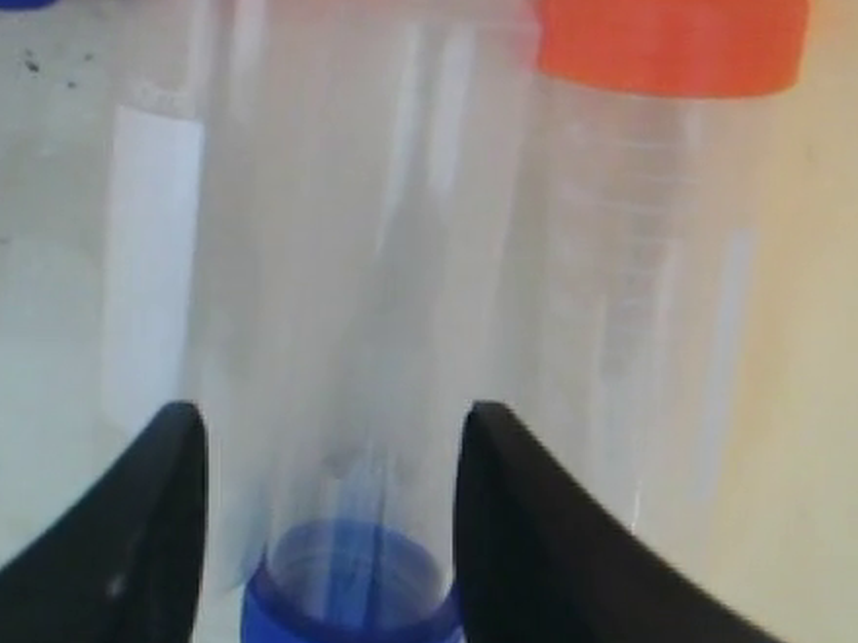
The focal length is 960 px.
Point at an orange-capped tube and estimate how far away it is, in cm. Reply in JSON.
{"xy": [665, 59], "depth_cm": 12.3}
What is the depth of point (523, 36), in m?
0.14
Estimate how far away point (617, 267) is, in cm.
15.4
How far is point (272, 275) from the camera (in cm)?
14.9
